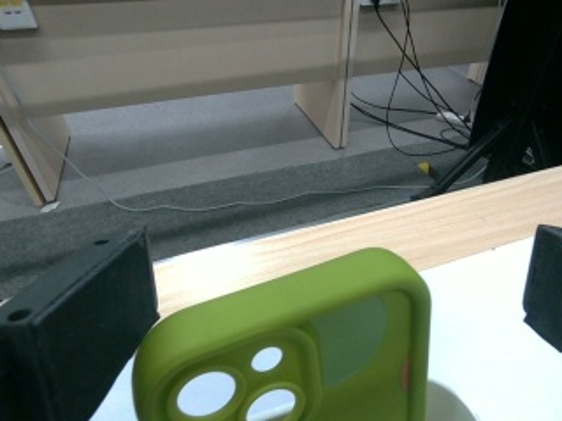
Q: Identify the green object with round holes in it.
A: It is a phone case with cutouts for the camera lenses.
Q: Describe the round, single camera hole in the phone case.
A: The phone case doesn't have just a single camera hole; it has several round ones.
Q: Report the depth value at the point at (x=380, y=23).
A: around 1.404 meters
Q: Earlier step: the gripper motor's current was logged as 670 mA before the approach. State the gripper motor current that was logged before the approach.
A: 670 mA
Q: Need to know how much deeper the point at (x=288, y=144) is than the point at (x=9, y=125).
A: around 0.484 meters
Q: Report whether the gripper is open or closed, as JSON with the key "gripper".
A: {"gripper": "open"}
